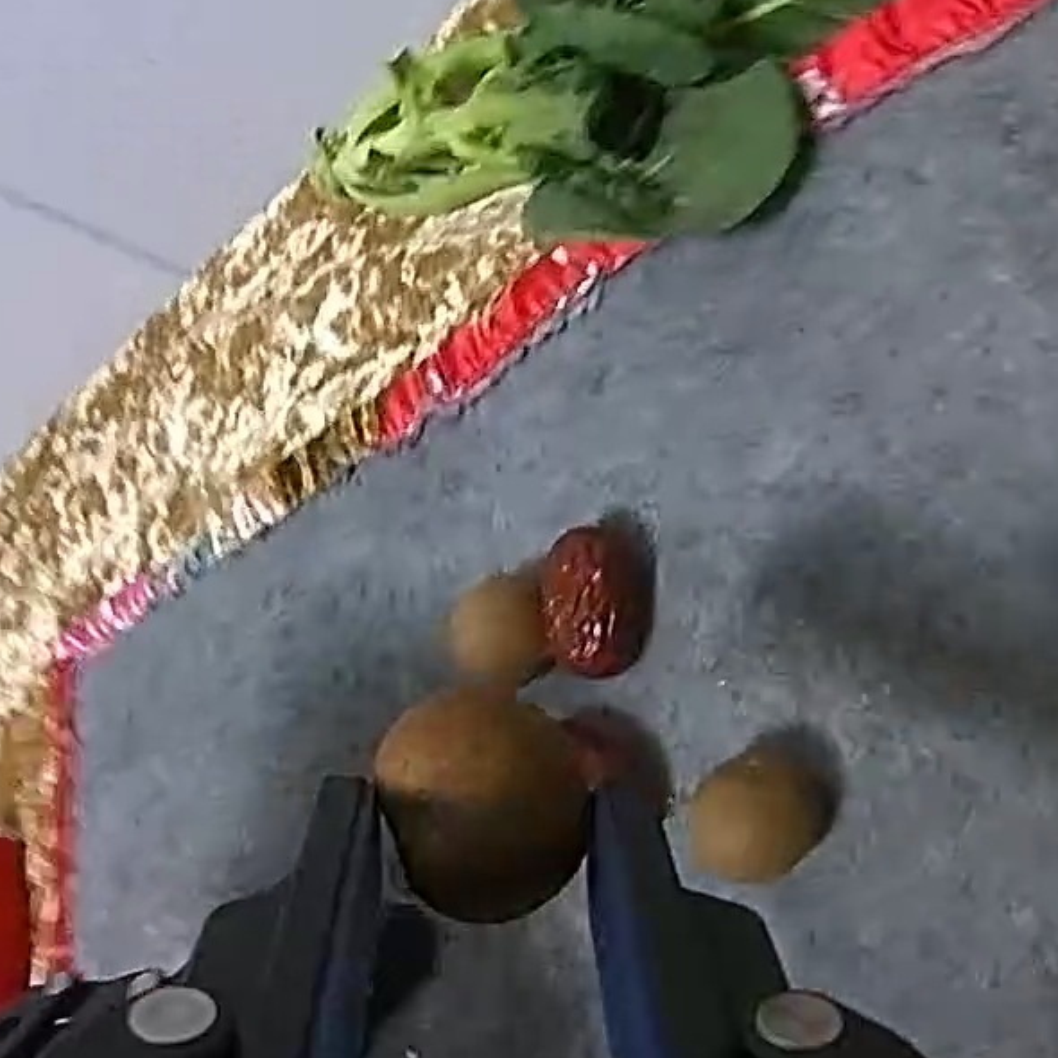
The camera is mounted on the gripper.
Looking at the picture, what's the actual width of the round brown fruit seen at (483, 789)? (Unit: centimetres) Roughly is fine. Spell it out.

two centimetres

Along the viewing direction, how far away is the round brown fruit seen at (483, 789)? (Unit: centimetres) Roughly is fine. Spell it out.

eleven centimetres

